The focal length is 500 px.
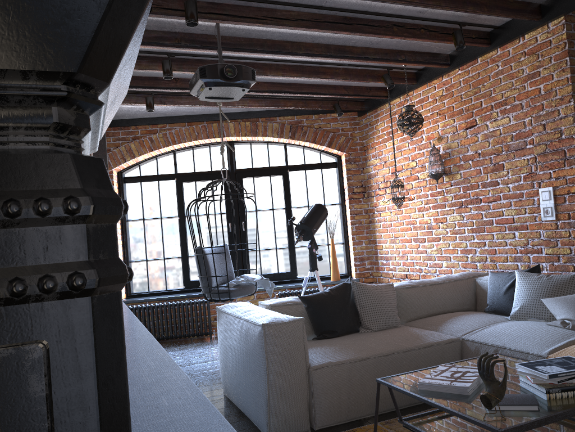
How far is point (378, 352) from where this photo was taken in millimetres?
3054

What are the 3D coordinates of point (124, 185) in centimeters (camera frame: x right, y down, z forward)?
(-209, -44, 641)

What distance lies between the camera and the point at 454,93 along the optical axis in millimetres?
4790

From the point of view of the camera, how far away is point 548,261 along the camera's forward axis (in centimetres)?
394

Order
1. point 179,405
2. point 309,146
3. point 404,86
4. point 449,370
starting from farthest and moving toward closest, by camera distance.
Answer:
point 309,146
point 404,86
point 449,370
point 179,405

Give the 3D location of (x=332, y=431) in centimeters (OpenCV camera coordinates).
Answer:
(26, 120, 282)

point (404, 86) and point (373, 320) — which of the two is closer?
point (373, 320)

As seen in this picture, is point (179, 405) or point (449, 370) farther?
point (449, 370)

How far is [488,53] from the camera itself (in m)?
4.36

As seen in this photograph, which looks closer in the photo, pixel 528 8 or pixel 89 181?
pixel 89 181

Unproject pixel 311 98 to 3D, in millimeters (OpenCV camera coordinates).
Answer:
(280, -1417, 5836)

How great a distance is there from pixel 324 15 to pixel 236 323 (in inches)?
90.6

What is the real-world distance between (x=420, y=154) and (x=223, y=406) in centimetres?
332

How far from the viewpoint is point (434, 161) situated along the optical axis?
16.2 feet

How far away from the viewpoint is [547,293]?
335 cm

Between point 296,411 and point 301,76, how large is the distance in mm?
3107

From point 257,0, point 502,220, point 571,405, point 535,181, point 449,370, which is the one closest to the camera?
point 571,405

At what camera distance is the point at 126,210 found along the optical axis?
0.80 ft

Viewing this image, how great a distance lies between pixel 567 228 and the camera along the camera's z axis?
3.77 meters

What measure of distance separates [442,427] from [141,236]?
42249mm

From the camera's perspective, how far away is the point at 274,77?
464 cm

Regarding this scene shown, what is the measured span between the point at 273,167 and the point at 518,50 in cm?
331

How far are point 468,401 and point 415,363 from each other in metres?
1.15
